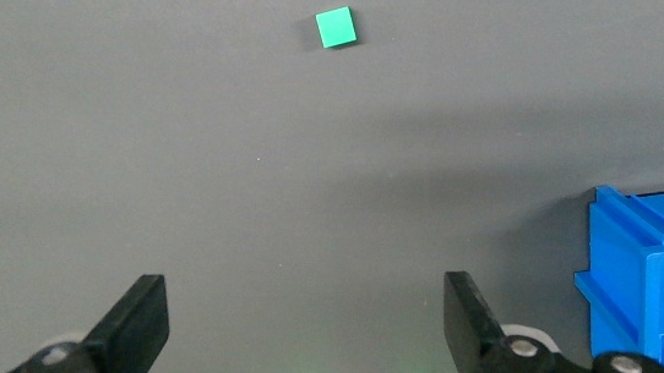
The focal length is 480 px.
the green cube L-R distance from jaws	0.4 in to the right
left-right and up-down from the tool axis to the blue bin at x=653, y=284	12.1 in to the right / 4.4 in down
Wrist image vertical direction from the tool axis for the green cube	up
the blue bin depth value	17.3 in
